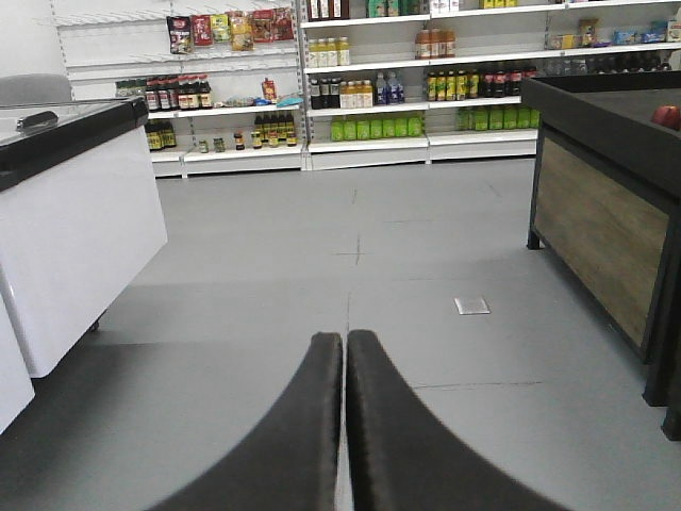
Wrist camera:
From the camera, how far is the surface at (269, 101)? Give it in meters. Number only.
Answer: 3.971
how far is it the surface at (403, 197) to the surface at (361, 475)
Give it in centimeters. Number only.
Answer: 319.1
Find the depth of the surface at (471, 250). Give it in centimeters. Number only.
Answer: 245.9
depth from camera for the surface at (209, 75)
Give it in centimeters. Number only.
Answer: 411.2
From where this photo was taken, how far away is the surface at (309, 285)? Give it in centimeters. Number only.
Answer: 224.6
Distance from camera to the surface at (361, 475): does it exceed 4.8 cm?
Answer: Yep.
